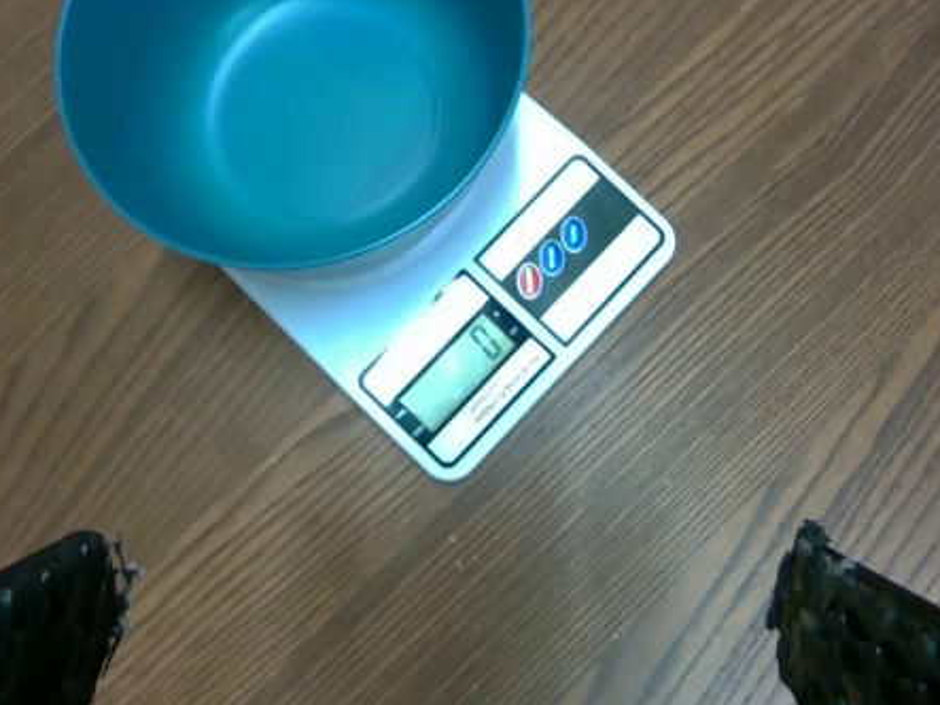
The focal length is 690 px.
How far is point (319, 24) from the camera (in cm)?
30.2
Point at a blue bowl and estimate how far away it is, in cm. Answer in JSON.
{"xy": [289, 75], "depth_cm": 30.0}
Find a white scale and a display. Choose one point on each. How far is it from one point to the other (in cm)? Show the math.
White scale: pixel (444, 323), depth ≈ 29.8 cm
Display: pixel (482, 347), depth ≈ 29.8 cm
Gap in the image plane ≈ 1.9 cm
Depth gap = 29.8 − 29.8 = 0.0 cm
Distance = √(gap in the image plane² + depth gap²) = √(1.9² + 0.0²) = 1.9 cm
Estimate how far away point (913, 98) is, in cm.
32.3
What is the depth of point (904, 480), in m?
0.295
